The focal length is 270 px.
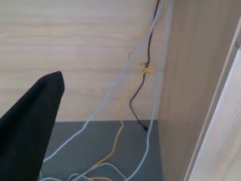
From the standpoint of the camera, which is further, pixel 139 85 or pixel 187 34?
pixel 139 85

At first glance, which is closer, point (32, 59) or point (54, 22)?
point (54, 22)

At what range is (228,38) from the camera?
415 mm

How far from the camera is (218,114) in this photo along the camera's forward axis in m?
0.51

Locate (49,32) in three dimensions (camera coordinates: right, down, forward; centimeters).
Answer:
(-23.6, -19.2, 98.5)

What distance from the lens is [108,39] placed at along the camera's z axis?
39.17 inches

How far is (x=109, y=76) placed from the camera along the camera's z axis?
1.12 meters

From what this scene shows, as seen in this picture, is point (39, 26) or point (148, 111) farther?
point (148, 111)

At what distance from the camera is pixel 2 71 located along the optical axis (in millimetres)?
1120

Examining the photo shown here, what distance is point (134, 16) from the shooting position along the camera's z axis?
92.5 cm

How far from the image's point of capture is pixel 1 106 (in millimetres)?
1262

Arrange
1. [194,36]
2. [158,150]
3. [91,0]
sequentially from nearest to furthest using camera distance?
[194,36]
[91,0]
[158,150]

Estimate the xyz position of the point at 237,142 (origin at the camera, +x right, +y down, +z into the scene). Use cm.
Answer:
(24.6, 11.2, 57.2)

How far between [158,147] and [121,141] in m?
0.16

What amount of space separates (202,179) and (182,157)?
80 millimetres

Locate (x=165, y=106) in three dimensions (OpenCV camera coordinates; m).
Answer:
(0.169, 0.065, 1.042)

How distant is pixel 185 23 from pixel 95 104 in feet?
2.09

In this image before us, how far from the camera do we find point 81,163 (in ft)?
3.89

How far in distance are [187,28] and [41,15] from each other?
19.59 inches

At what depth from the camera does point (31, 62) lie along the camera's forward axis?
1083 mm

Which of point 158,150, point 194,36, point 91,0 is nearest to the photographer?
point 194,36

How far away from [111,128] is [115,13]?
54.9 cm

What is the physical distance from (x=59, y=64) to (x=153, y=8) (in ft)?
1.35
